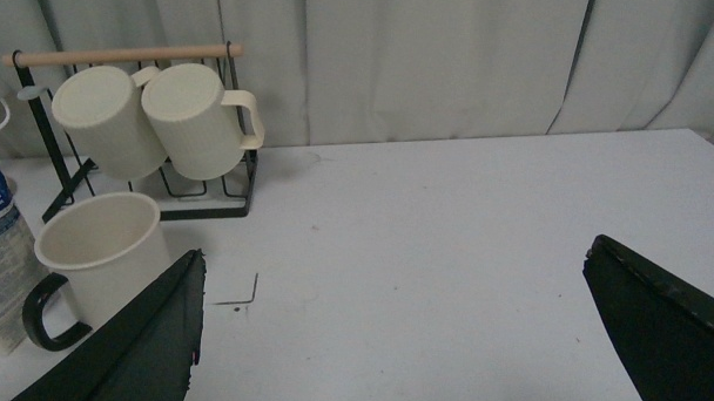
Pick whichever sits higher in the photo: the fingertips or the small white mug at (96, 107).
the small white mug at (96, 107)
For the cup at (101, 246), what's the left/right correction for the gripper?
left: 22.5 cm
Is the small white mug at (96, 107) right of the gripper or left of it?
left
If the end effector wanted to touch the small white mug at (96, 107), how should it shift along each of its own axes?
left: 22.9 cm, down: 11.0 cm, forward: 30.8 cm
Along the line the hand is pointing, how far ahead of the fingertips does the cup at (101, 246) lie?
approx. 24.5 cm
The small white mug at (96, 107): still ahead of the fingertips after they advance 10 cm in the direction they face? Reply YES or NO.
YES
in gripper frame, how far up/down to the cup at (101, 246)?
down: 22.1 cm
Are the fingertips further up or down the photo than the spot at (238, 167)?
down
